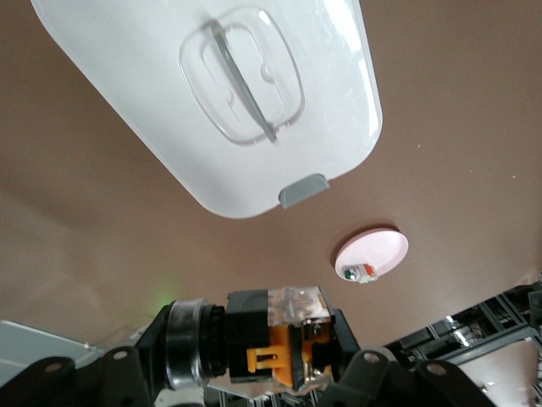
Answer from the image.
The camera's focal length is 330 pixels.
| the surface at x=128, y=20 to the surface at x=340, y=322 depth separation | 4.8 in |
| farther from lens, the surface at x=511, y=26 or the surface at x=58, y=22 | The surface at x=511, y=26 |
| the surface at x=445, y=227 vs the surface at x=307, y=172 closest | The surface at x=307, y=172 |
